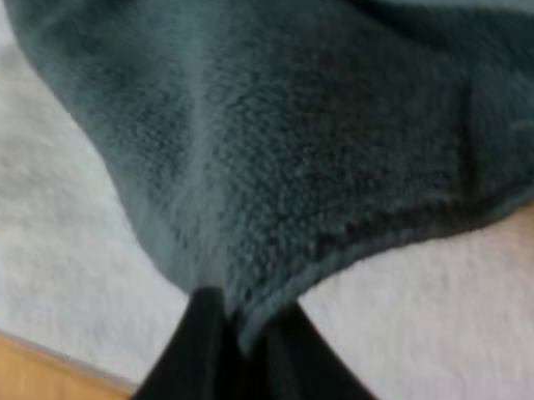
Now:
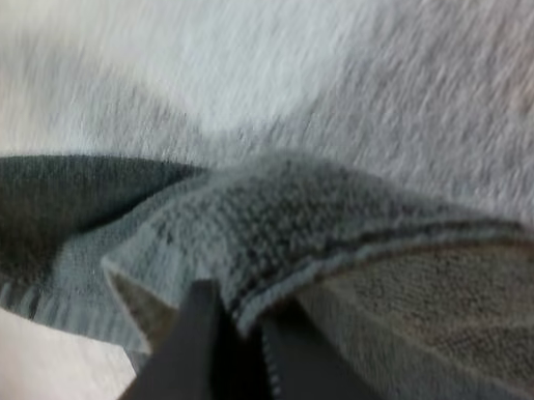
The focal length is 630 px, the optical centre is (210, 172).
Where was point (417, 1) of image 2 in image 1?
out of view
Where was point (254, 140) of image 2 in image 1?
out of view
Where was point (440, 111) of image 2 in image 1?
out of view
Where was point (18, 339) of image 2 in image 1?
out of view
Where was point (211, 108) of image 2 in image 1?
out of view
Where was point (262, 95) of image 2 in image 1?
out of view
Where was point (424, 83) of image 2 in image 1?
out of view
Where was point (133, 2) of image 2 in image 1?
out of view
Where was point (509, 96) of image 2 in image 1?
out of view
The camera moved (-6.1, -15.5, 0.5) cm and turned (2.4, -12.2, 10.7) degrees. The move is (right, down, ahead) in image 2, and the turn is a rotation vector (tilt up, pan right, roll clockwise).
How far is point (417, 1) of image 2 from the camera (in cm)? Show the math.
In image 1: out of view, so can't triangulate
Depth by eye ~ 20.9 cm
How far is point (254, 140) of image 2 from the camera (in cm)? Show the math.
In image 1: out of view, so can't triangulate
Depth by eye ~ 27.5 cm
